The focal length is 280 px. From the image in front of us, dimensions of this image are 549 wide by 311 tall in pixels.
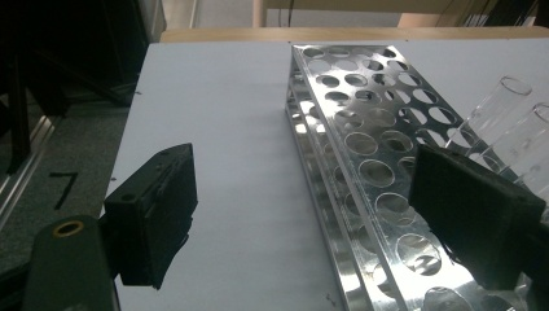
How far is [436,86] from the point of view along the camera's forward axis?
14.54 inches

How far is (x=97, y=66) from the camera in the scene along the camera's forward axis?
1.31 metres

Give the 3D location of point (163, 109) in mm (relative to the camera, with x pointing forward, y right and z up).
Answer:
(299, -118, 49)

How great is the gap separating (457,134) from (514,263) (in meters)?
0.14

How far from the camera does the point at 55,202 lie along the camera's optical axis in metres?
0.99

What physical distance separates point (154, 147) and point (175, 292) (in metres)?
0.14

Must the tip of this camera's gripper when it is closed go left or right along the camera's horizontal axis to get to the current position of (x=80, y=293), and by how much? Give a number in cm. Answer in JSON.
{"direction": "left", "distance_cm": 4.2}

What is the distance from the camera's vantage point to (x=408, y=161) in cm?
16.3

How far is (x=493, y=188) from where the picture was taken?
68 millimetres

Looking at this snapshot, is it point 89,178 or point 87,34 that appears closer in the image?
point 89,178

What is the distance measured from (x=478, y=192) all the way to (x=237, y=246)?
0.516ft

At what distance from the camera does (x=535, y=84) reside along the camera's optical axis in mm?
388

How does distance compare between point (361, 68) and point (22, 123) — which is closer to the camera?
point (361, 68)

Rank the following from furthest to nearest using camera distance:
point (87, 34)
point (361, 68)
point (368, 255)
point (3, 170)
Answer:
point (87, 34), point (3, 170), point (361, 68), point (368, 255)

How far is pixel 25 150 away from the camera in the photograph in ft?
3.59

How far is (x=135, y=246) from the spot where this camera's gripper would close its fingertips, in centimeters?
6.5

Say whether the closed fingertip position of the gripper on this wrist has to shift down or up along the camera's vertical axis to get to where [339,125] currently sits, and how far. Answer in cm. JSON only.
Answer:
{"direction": "up", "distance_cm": 2.2}

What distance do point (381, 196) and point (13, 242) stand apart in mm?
1170

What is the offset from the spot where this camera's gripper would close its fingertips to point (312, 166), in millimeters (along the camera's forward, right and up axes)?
(119, 22, -7)

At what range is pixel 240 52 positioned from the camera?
395 mm

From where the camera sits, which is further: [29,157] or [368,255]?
[29,157]

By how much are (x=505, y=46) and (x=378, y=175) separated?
1.654ft

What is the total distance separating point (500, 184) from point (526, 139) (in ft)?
0.35

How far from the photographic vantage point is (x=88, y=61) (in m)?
1.29

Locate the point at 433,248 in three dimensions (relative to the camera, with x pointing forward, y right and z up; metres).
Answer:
(0.126, 0.072, -0.042)

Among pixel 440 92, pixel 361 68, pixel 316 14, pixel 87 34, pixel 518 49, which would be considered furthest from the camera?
pixel 316 14

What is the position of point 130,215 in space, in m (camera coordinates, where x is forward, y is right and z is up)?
(0.064, -0.033, -0.014)
